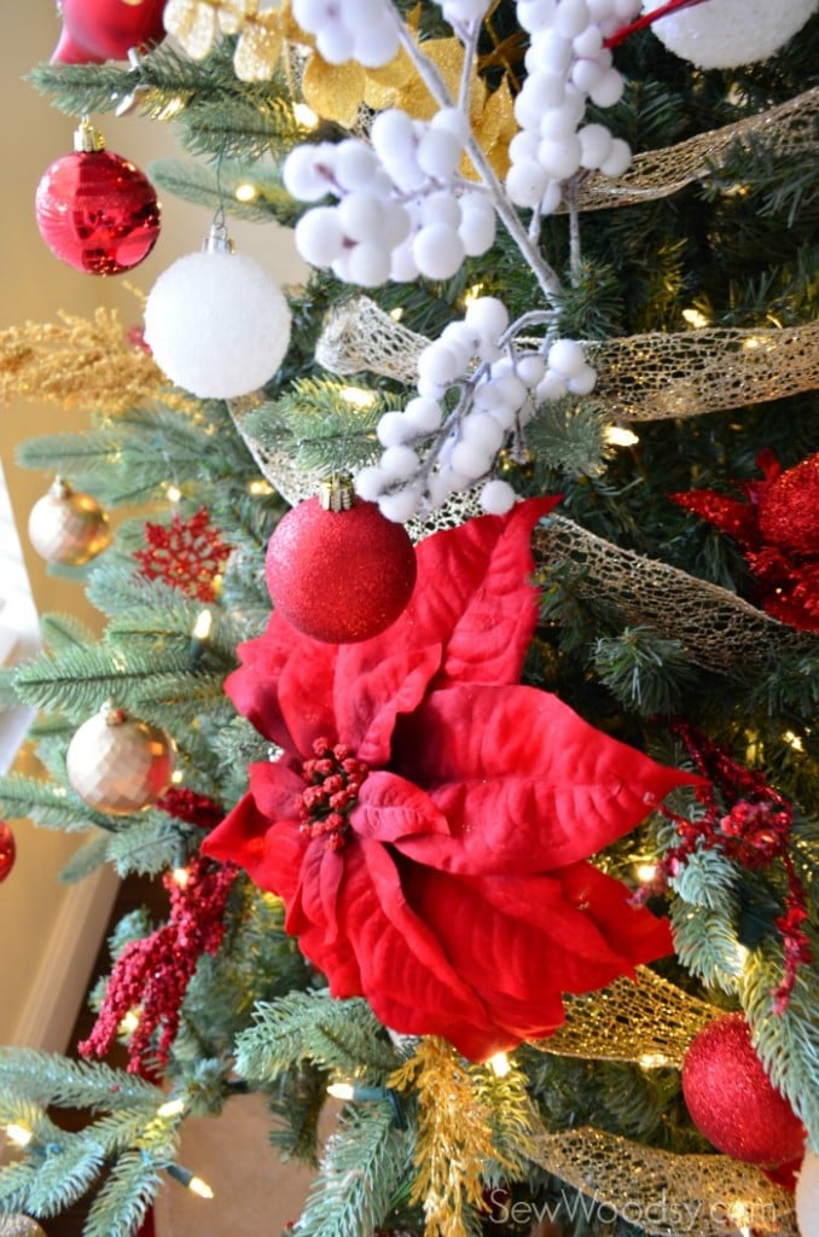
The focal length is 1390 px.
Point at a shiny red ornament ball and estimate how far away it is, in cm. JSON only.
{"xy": [738, 1097], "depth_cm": 67.8}
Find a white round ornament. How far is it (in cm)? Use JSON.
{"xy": [216, 321], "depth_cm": 65.0}
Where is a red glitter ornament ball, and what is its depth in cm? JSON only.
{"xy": [341, 570], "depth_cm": 59.1}
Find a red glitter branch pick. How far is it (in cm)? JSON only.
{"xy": [163, 967], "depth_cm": 87.4}
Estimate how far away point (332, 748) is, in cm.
70.0
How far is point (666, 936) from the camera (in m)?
0.66
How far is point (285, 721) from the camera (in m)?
0.72
